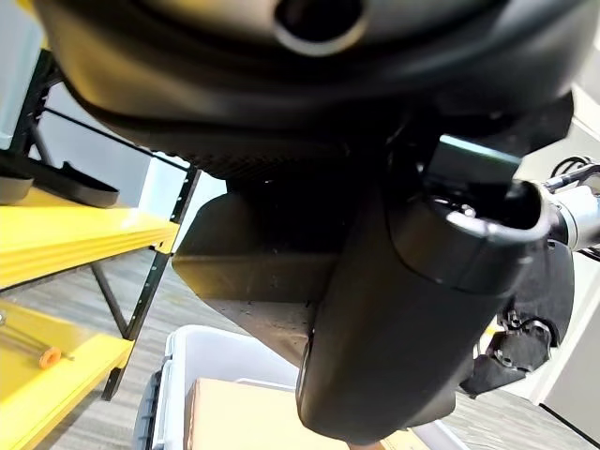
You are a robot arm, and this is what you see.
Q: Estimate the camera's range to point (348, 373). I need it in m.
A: Approx. 0.071 m.
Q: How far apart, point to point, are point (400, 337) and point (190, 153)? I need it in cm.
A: Approx. 6.1 cm.
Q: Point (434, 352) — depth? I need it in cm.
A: Approx. 6.2 cm.
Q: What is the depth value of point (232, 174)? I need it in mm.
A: Approx. 83 mm.
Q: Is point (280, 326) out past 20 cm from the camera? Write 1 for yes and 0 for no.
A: 0
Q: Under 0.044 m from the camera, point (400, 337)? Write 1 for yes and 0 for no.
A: 0
